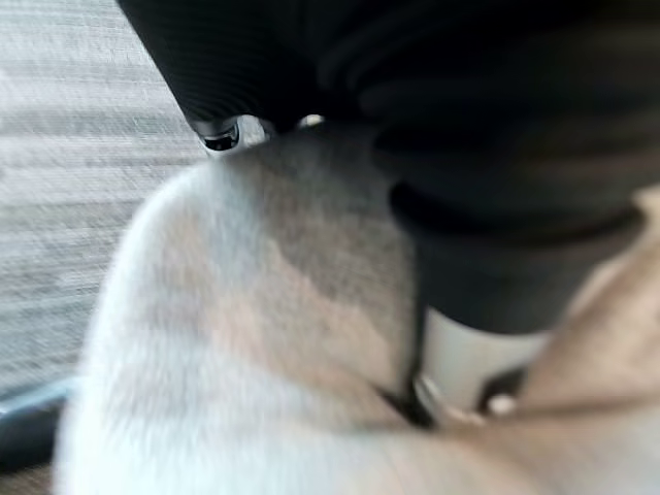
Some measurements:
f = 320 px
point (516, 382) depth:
9 cm.
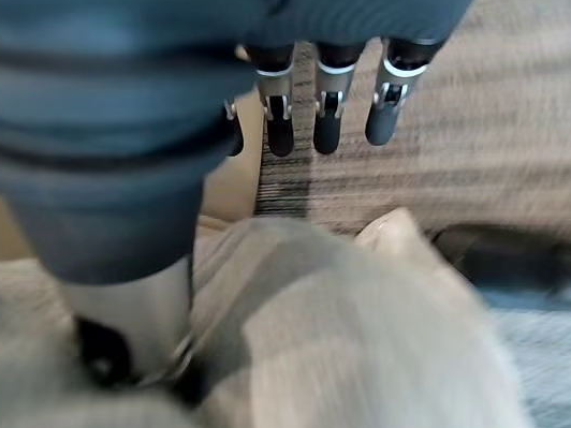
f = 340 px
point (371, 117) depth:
16 cm.
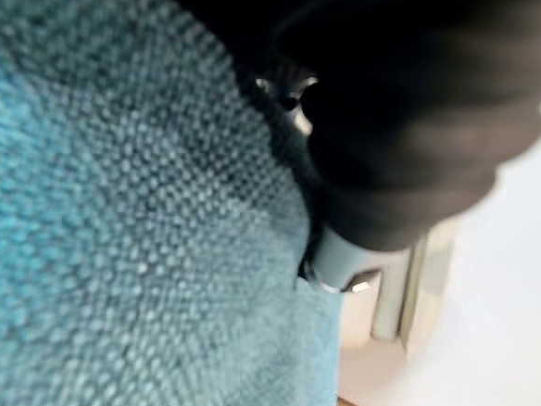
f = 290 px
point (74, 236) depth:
6 cm.
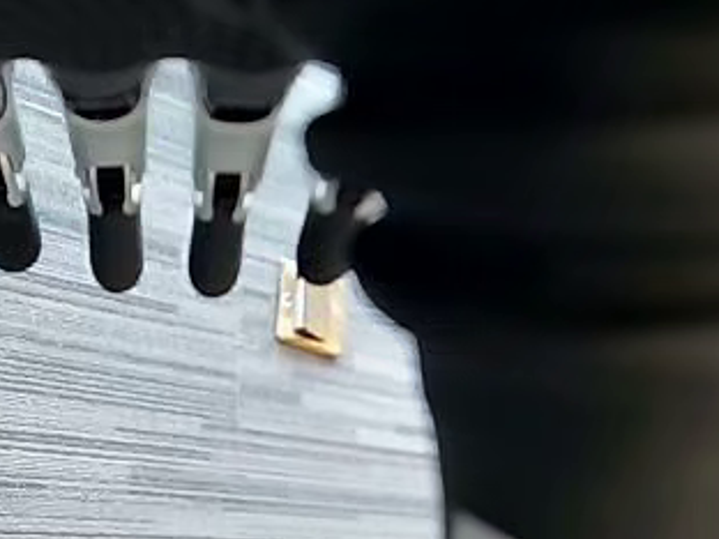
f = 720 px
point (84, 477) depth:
64 cm.
